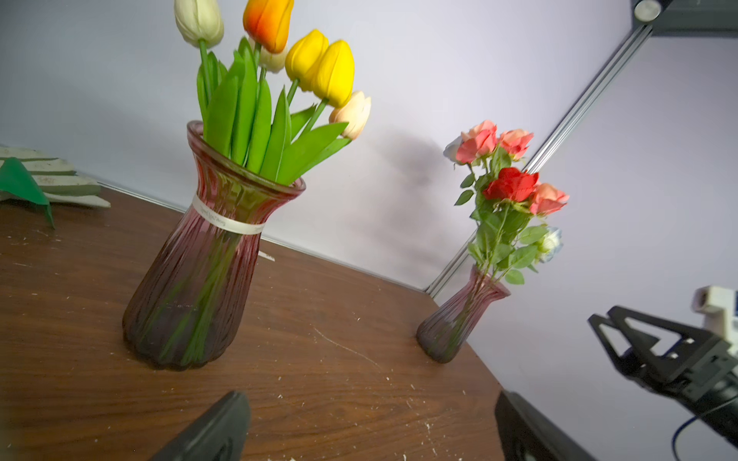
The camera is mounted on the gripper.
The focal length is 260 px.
Prompt: Not the length, the width: how wide is the yellow tulip located at x=331, y=83, in millimeters? A rough figure will do. Use a full sentence.
Response: The real width of the yellow tulip located at x=331, y=83 is roughly 30 millimeters.

Prompt: Determine whether the pink rose located at x=513, y=140 or the yellow tulip located at x=331, y=83 is closer to the camera. Use a full sentence.
Response: Looking at the pink rose located at x=513, y=140 and the yellow tulip located at x=331, y=83, the camera sits closer to the yellow tulip.

